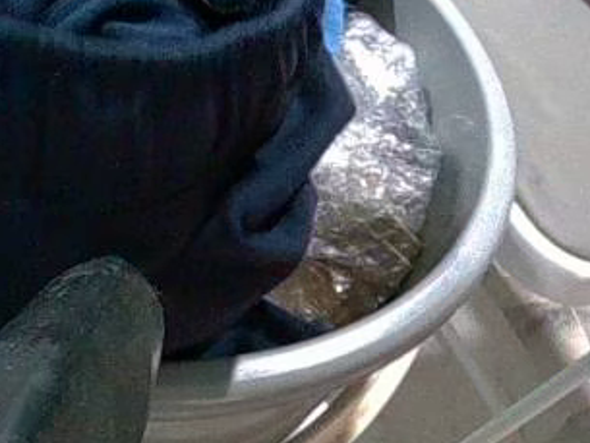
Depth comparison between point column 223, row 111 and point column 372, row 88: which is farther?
point column 372, row 88

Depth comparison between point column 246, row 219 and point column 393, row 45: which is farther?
point column 393, row 45

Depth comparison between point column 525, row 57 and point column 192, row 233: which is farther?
point column 525, row 57

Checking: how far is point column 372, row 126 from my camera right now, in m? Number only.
0.366

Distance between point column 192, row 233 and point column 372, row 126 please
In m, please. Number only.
0.161

